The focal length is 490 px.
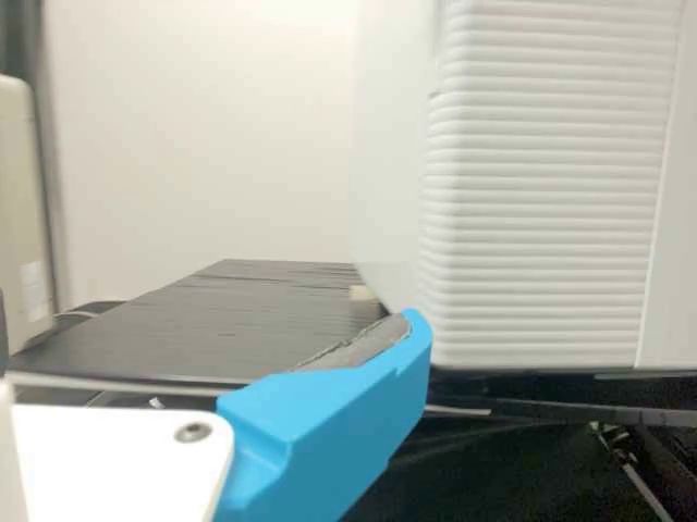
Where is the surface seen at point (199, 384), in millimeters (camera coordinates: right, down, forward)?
(-111, 93, 369)

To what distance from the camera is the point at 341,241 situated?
41.09 inches

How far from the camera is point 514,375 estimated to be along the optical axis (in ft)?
1.00

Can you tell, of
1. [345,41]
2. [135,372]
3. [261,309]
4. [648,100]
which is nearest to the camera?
[648,100]

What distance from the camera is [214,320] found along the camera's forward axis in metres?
0.53

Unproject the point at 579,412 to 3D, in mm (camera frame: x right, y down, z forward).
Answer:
(160, 105, 340)

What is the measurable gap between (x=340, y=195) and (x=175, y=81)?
411mm

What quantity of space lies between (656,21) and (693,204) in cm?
10.1

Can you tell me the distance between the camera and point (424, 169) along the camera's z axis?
0.30 metres

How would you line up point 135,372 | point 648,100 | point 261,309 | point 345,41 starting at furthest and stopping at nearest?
point 345,41 > point 261,309 > point 135,372 > point 648,100

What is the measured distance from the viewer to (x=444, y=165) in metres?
0.28

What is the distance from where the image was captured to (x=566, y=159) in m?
0.27

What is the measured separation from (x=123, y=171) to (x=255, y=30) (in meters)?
0.41

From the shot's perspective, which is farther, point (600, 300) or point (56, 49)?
point (56, 49)

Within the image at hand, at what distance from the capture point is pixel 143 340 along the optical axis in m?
0.46

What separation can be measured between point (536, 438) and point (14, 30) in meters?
1.19

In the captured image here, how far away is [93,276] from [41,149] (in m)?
0.29

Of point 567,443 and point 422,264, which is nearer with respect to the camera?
point 422,264

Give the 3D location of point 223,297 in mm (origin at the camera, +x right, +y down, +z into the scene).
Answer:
(-162, 48, 638)

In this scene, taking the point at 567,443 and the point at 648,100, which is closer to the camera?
the point at 648,100

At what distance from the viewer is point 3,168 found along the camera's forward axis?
37.1 centimetres

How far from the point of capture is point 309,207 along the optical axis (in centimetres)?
103.8

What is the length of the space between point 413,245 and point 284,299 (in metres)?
0.34
